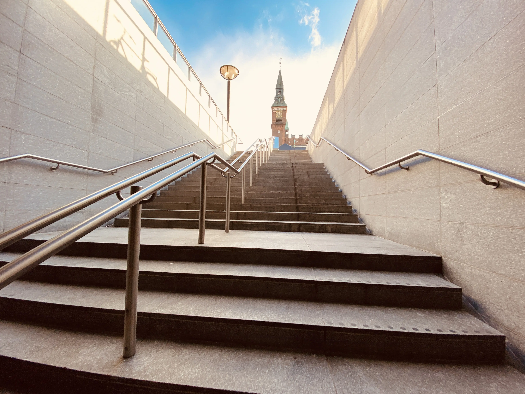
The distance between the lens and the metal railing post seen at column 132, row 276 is 5 feet.
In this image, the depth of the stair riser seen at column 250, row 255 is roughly 7 feet.
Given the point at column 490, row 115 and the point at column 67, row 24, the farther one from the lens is the point at column 67, row 24.
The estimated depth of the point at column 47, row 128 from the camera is 9 feet.
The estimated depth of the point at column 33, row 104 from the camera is 8 feet.
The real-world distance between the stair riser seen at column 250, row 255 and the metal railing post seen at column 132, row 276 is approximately 3 feet.
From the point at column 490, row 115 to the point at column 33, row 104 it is 13 feet.
